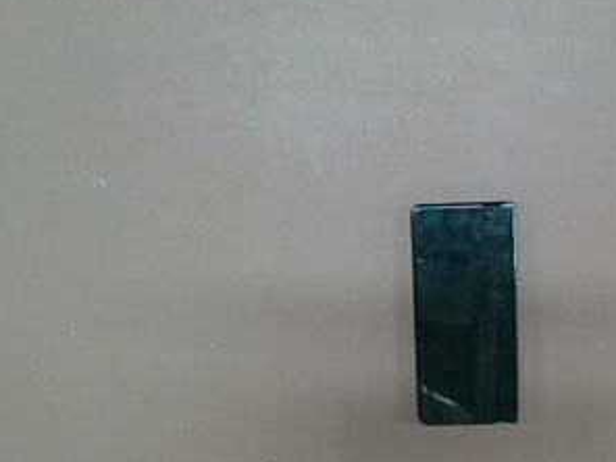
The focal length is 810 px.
Input: Could you check if the phone located at column 469, row 311 is closer to the camera than 40 centimeters? Answer yes or no.
Output: no
Input: What's the z-distance of point column 284, row 257 from the camera in centimetres?
Output: It's roughly 57.5 centimeters from the lens.
Input: Estimate how far the phone located at column 469, row 311 lies from point column 477, row 96 in the physical scene. (Unit: centimetres)
Output: Around 14.7 centimeters.
Input: Can you tell how far point column 383, row 184 is from the camera in centimetres?
Output: Around 56.0 centimeters.
